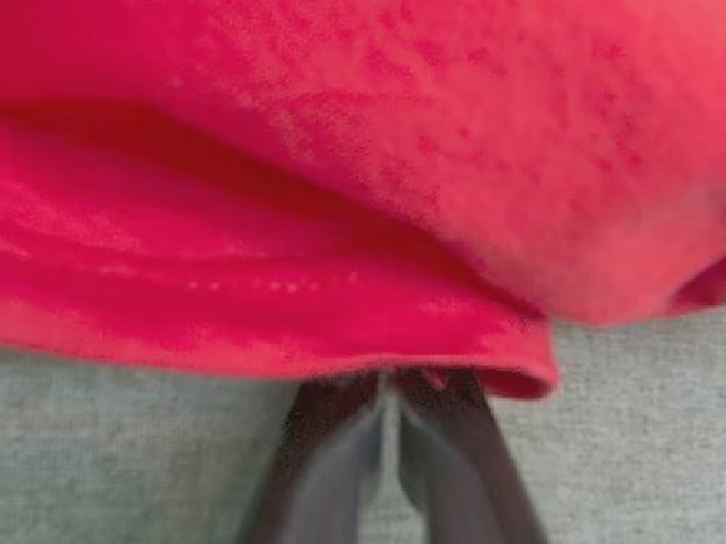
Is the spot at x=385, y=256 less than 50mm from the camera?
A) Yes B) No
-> B
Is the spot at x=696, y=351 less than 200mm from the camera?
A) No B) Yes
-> B
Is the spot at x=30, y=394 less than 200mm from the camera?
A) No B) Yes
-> B
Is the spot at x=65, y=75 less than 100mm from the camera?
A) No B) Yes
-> B
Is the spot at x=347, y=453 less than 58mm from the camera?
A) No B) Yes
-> A
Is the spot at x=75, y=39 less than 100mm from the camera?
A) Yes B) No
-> A
